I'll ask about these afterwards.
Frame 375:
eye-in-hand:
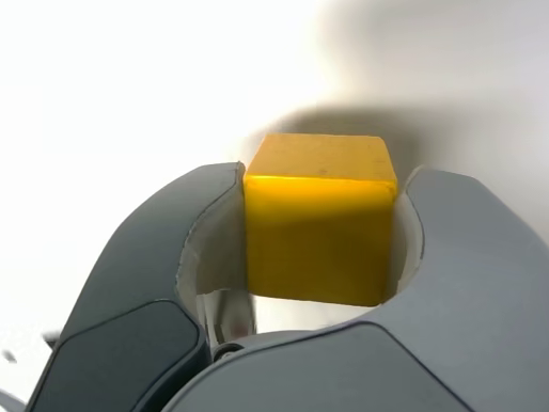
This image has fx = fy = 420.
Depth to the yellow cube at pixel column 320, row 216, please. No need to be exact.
Roughly 0.11 m from the viewpoint.
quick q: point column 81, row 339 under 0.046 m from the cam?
Nope
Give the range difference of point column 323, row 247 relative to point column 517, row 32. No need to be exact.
Roughly -0.06 m.
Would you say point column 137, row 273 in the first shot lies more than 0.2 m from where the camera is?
Nope
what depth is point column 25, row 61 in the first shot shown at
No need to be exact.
Point column 25, row 61 in the first shot shown sits about 0.19 m away.
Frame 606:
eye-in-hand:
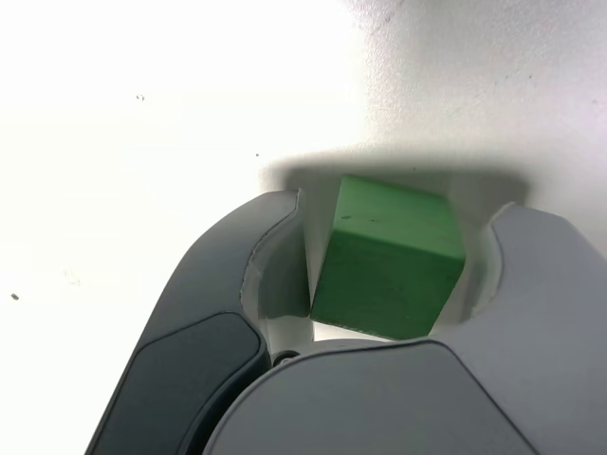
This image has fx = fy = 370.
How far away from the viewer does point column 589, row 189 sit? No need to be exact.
0.13 m.
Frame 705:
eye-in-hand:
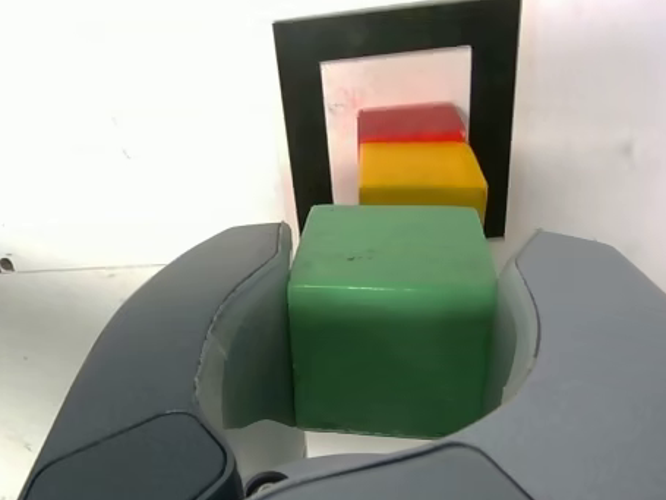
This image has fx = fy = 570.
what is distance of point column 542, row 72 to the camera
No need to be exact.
It's roughly 0.24 m from the lens.
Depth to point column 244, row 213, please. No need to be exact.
Looks like 0.28 m.
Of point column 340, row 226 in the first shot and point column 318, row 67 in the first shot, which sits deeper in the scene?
Point column 318, row 67 in the first shot, it's more distant.
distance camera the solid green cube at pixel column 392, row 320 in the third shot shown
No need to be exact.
Somewhere near 0.11 m.
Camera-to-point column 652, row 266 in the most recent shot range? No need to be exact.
Somewhere near 0.28 m.
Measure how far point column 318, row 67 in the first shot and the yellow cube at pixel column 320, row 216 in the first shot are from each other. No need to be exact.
About 0.09 m apart.
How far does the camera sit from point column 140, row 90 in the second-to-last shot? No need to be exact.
Point column 140, row 90 in the second-to-last shot sits about 0.14 m away.
